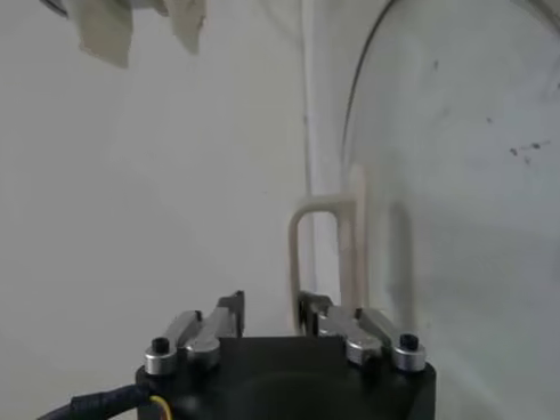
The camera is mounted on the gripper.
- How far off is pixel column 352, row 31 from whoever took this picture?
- 30.4 centimetres from the camera.
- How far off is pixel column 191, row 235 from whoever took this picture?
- 59.5 centimetres from the camera.
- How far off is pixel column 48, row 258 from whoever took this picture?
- 57.8 centimetres from the camera.
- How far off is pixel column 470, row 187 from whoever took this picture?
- 16.1 centimetres from the camera.
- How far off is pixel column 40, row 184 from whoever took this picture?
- 55.9 centimetres from the camera.
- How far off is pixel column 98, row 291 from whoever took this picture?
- 59.5 centimetres from the camera.
